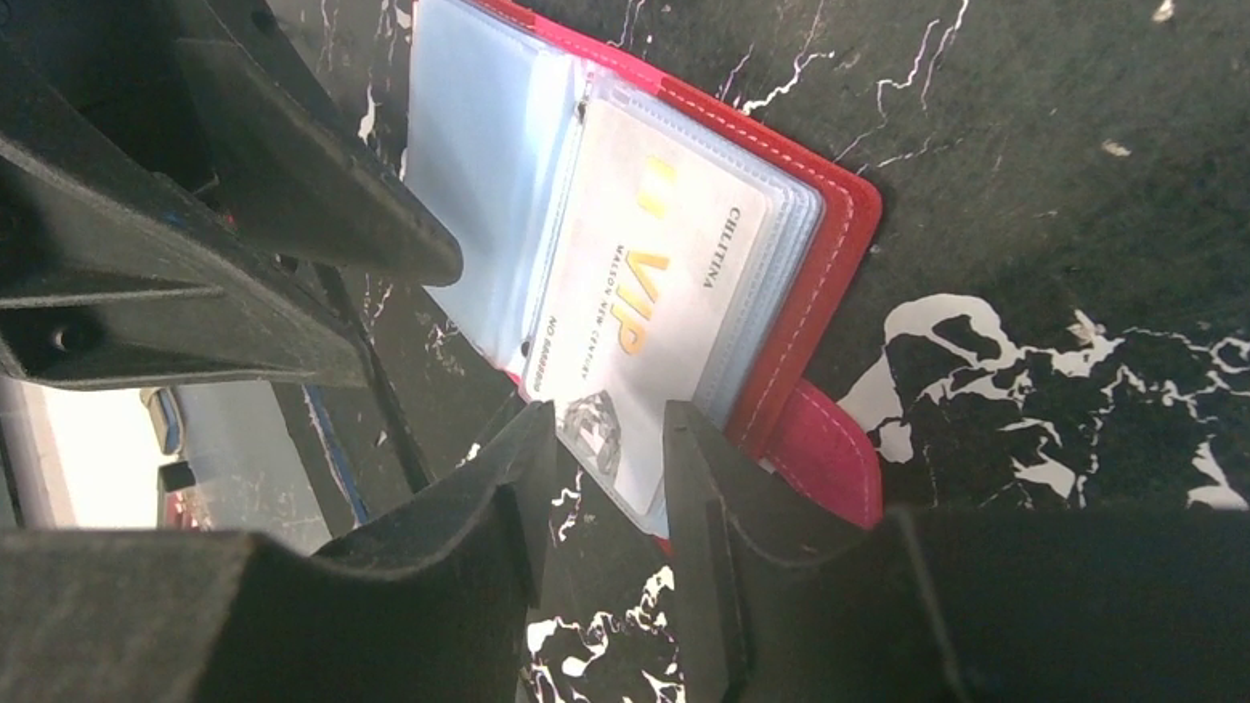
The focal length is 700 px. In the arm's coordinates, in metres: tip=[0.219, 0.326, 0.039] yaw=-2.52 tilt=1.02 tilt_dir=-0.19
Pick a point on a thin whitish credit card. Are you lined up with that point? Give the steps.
Thin whitish credit card: at (665, 214)
Going straight down, the gripper lands at: (689, 389)
Gap right in the picture ≈ 0.003 m
Gap up in the picture ≈ 0.042 m
Picture right, in the arm's axes = (cos(yaw), sin(yaw)) = (cos(-2.52), sin(-2.52)) = (-0.813, -0.582)
Picture up, in the arm's axes = (-sin(yaw), cos(yaw)) = (0.582, -0.813)
Move = gap right × picture right + gap up × picture up = 0.003 × (-0.813, -0.582) + 0.042 × (0.582, -0.813) = (0.022, -0.036) m
Goal = tip + move = (0.219, 0.326) + (0.022, -0.036) = (0.241, 0.290) m
Length of the move = √(0.022² + (-0.036)²) = 0.042 m
Lined up (within 0.02 m)? 0.042 ≥ 0.02, so no
